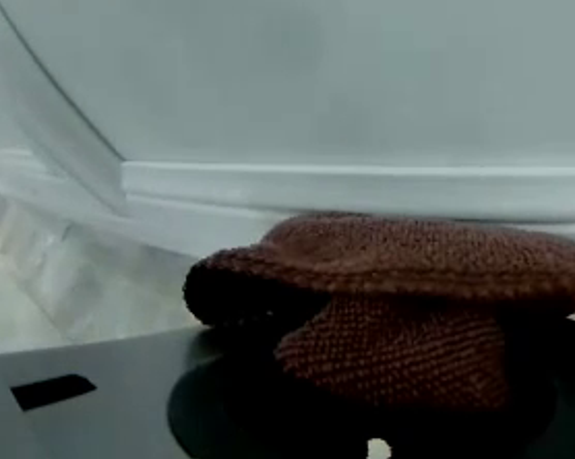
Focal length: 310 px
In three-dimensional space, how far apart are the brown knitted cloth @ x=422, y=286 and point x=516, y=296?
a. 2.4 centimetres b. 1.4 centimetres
a. 2.4 centimetres
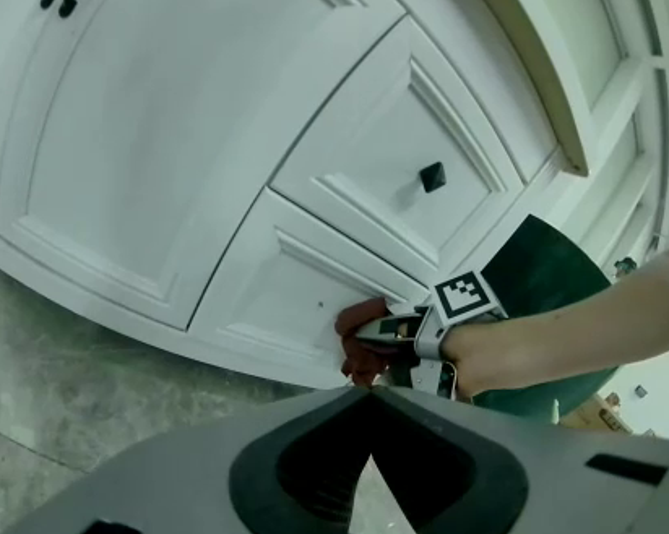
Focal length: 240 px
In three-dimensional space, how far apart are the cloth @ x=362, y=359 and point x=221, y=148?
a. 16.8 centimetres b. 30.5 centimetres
b. 30.5 centimetres
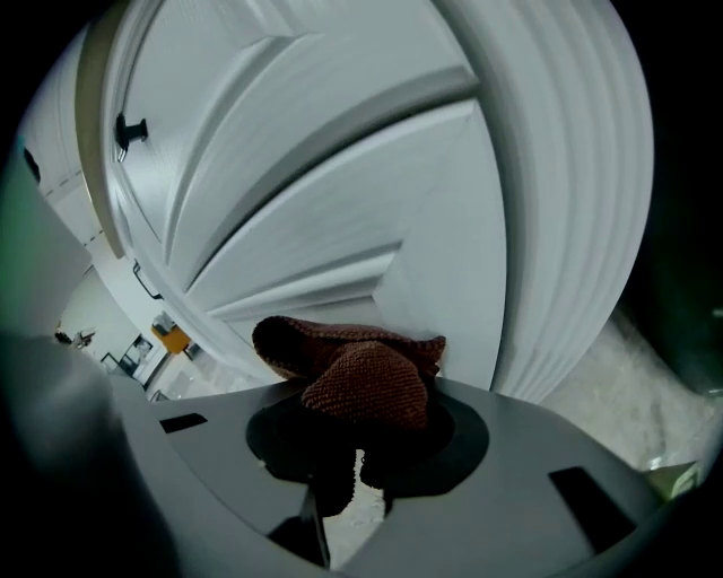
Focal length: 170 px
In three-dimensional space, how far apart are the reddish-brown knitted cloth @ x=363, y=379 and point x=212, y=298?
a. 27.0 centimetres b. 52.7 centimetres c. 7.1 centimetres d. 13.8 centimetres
d. 13.8 centimetres
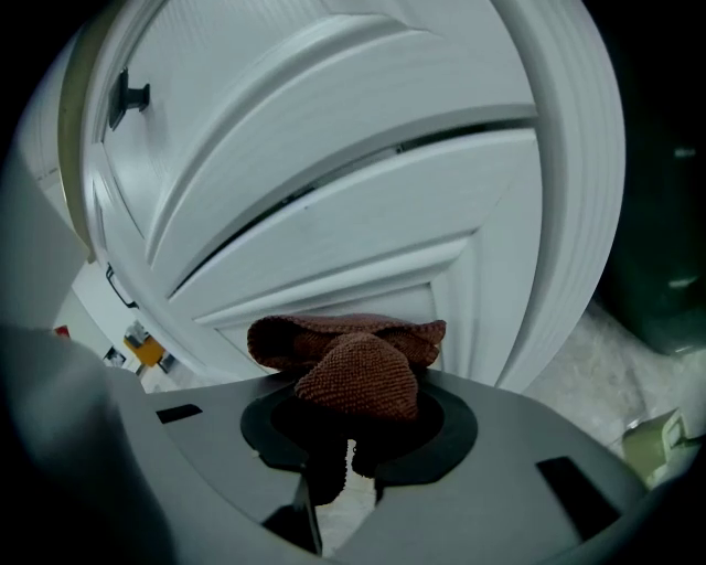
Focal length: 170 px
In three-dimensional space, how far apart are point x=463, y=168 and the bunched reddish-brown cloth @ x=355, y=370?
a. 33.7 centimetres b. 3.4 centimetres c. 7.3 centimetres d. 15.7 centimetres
c. 7.3 centimetres
